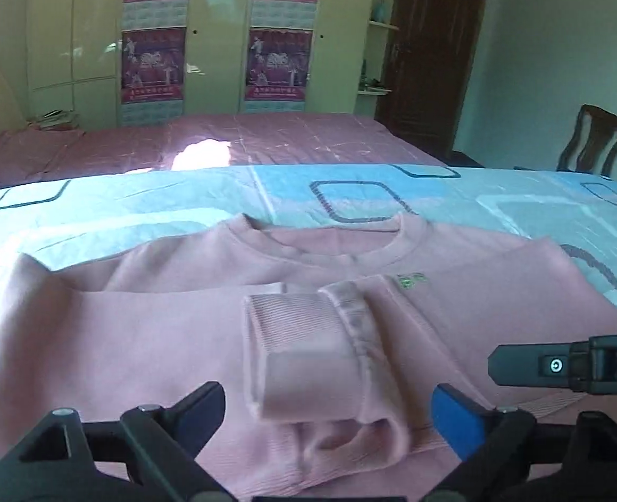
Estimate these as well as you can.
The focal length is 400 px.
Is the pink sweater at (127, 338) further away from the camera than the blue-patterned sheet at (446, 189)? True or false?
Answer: False.
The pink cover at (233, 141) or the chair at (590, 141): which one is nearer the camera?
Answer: The pink cover.
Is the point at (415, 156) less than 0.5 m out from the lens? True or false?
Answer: False.
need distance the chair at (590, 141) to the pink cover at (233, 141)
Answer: ~2.17 m
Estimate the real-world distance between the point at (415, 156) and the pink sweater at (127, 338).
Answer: Looks like 1.31 m.
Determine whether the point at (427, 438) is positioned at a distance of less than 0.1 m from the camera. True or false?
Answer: False.
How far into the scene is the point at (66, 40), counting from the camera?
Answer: Close to 1.78 m.
